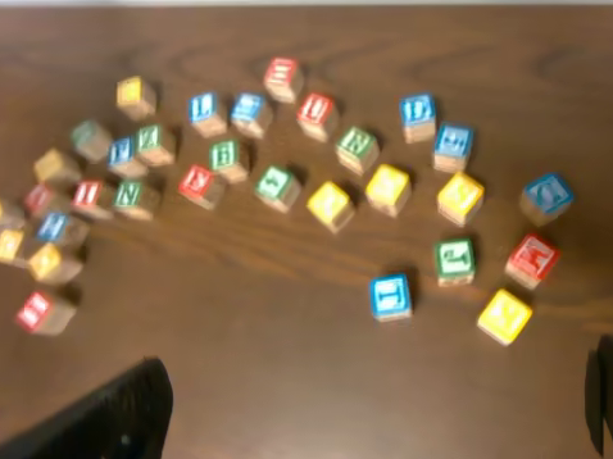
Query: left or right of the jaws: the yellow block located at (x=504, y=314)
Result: right
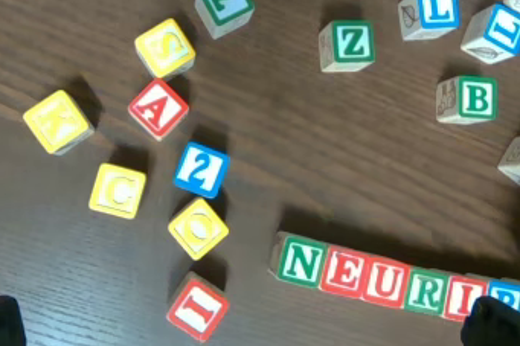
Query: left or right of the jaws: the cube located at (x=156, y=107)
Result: left
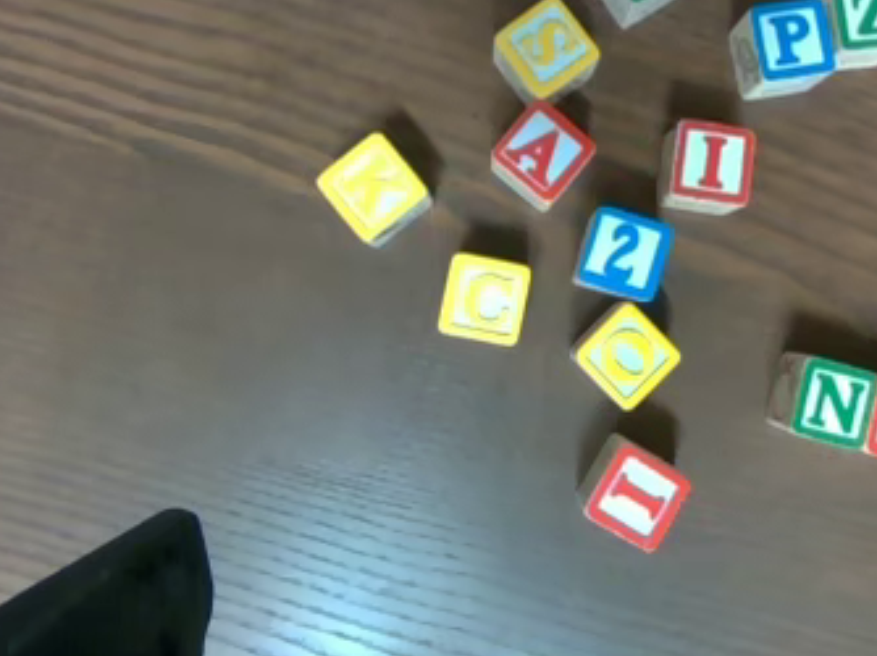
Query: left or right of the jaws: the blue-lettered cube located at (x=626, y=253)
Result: right
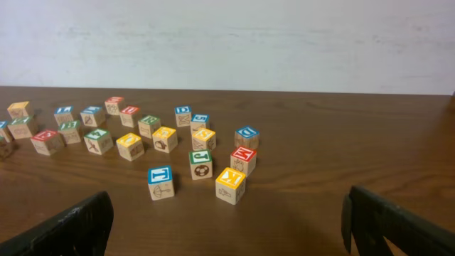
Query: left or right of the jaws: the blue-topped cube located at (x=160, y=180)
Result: left
